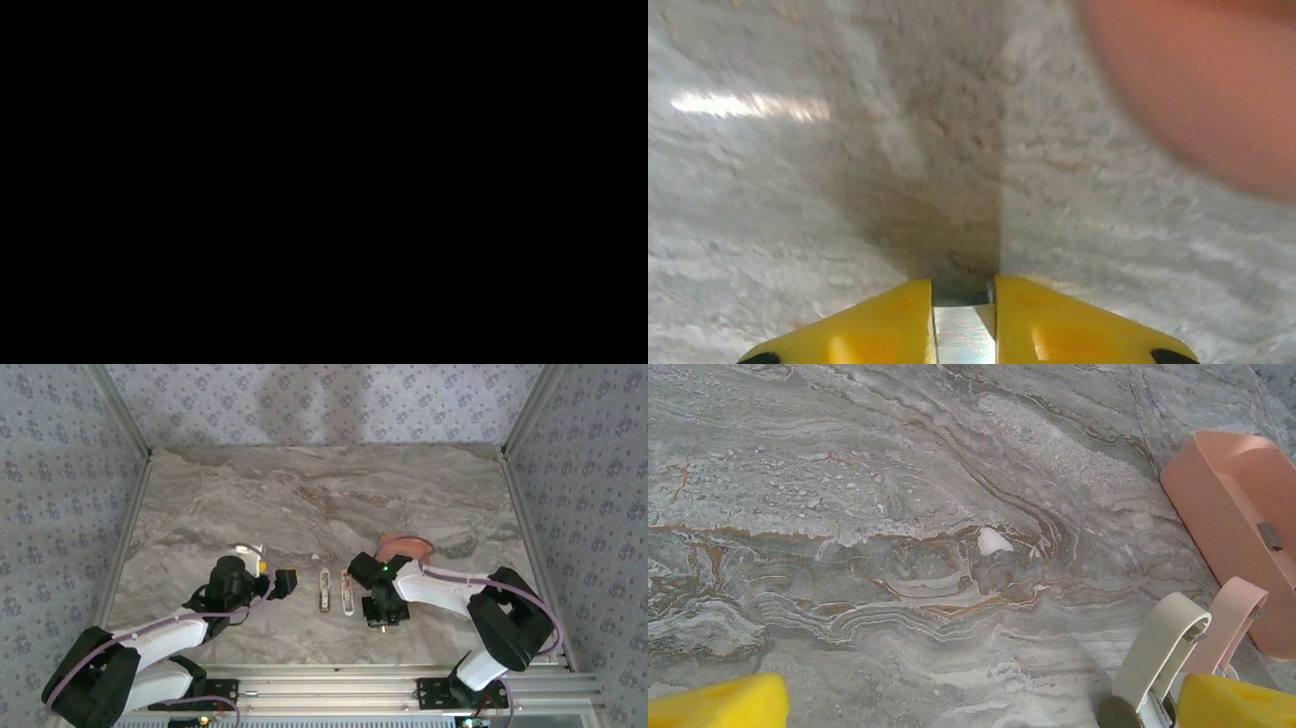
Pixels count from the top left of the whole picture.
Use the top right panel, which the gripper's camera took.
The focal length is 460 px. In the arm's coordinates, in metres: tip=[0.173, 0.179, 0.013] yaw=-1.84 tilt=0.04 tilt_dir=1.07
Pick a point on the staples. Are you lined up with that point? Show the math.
Staples: pixel (965, 341)
Spot straight below the gripper: (965, 292)
Gap right in the image ≈ 0.000 m
Gap up in the image ≈ -0.012 m
Image right, in the arm's axes = (cos(yaw), sin(yaw)) = (cos(-1.84), sin(-1.84)) = (-0.266, -0.964)
Image up, in the arm's axes = (-sin(yaw), cos(yaw)) = (0.964, -0.266)
Move = gap right · image right + gap up · image up = 0.000 · (-0.266, -0.964) + (-0.012) · (0.964, -0.266) = (-0.012, 0.003) m
New position = tip + move = (0.173, 0.179) + (-0.012, 0.003) = (0.161, 0.182) m
Distance to move = √((-0.012)² + 0.003²) = 0.012 m
Lined up (within 0.02 m)? 0.012 < 0.02, so yes
